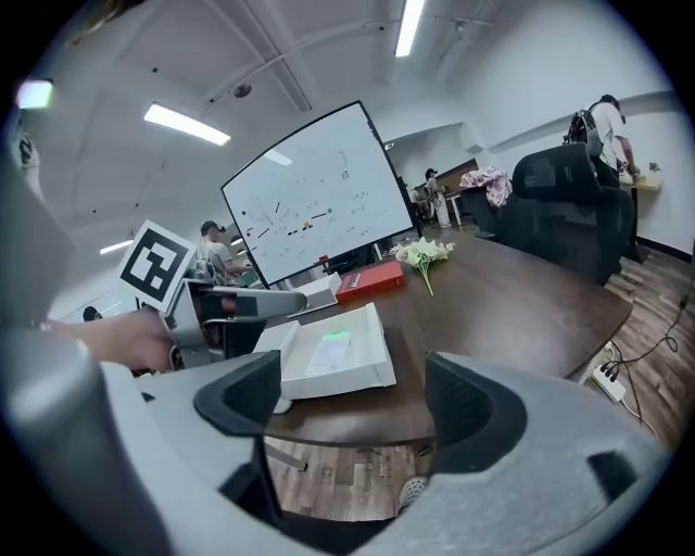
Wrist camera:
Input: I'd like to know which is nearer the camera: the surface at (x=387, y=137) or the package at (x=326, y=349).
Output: the package at (x=326, y=349)
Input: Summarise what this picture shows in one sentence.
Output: A wide-angle gripper view shows a dark wooden table with an open white box, a red box and white flowers, with a whiteboard, an office chair and several people in the background.
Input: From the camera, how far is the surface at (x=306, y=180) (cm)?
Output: 96.3 centimeters
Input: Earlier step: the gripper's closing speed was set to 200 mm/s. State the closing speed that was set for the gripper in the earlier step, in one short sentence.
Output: The closing speed was set to 200 mm/s.
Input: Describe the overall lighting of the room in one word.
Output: Bright
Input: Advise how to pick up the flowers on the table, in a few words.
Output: Grip the stem gently.
